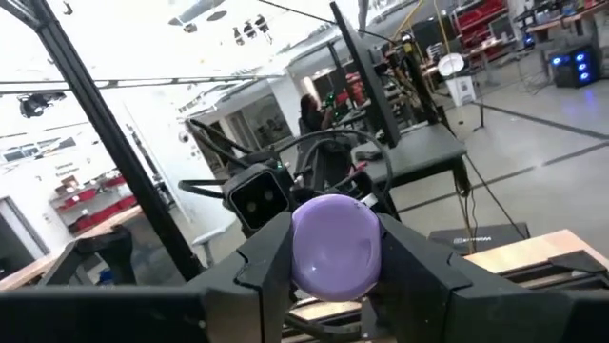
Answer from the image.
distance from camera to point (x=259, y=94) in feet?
16.1 ft.

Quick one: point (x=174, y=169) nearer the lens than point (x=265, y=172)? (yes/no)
No.

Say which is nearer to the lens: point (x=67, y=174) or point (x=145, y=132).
Point (x=145, y=132).

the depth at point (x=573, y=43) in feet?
12.6 ft.

